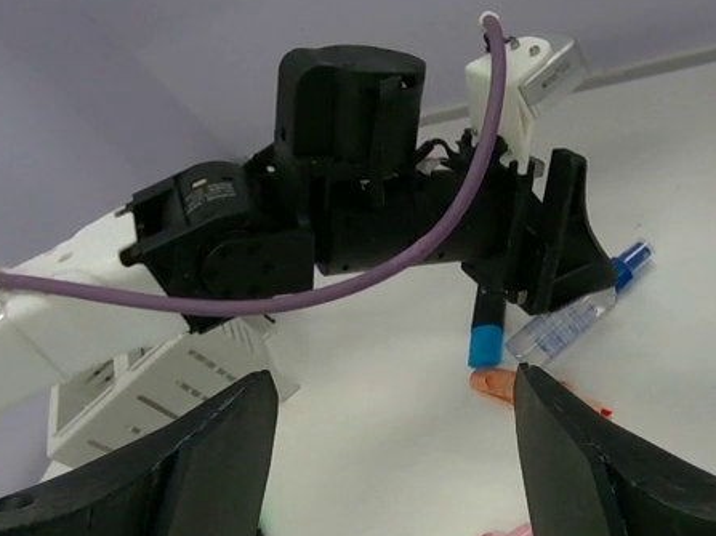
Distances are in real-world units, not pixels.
**Question:** Distance between point [391, 80] and point [297, 143] please
**Answer:** Estimated: 52 mm.

**Question:** Is point [367, 13] more remote from the camera than point [242, 96]?
**Answer:** no

**Question:** Point [303, 396] — depth?
**Answer:** About 609 mm from the camera.

**Question:** Point [569, 256] is it farther from camera than point [391, 80]?
**Answer:** yes

**Question:** Distance to point [60, 61] exceeds distance to point [297, 143] by how much?
**Answer:** The gap is 581 mm.

